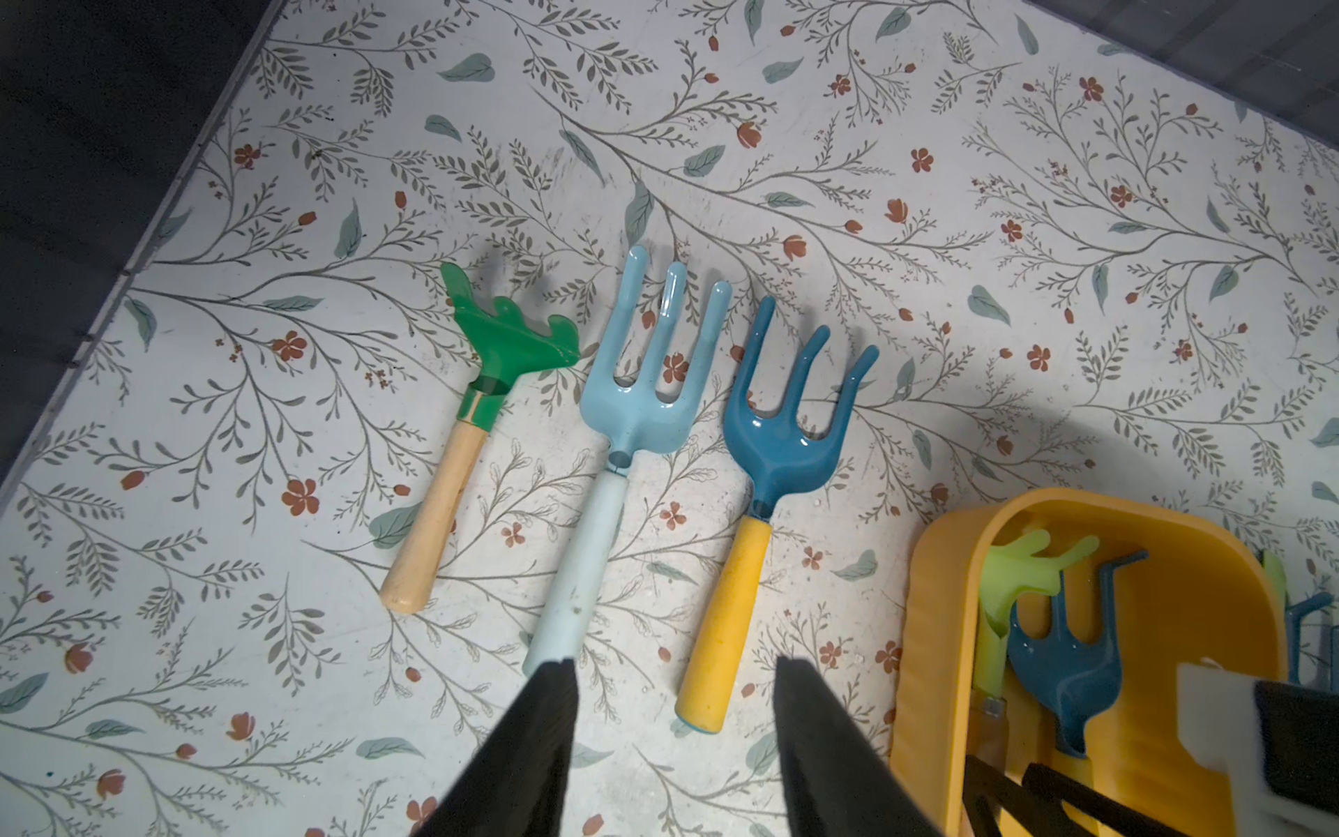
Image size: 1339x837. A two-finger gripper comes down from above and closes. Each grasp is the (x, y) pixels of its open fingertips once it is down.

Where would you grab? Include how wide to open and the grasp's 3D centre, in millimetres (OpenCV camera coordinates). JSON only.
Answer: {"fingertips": [[577, 479], [641, 507]], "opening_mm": 38, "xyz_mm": [-32, 38, 254]}

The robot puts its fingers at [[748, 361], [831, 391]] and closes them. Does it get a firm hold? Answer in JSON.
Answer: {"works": false, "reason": "slips"}

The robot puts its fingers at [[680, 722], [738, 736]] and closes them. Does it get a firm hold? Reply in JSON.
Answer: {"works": false, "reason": "finger_hits_object"}

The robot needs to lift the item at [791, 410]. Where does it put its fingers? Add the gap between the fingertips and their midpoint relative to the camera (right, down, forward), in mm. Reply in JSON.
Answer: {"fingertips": [[725, 519], [776, 549]], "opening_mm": 32, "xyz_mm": [46, 60, 260]}

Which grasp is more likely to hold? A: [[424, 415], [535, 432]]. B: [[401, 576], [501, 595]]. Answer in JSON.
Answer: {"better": "A", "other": "off_balance"}

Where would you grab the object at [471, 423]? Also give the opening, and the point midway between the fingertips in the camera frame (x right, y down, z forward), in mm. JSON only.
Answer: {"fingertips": [[432, 435], [514, 446]], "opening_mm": 43, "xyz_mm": [-103, 11, 250]}

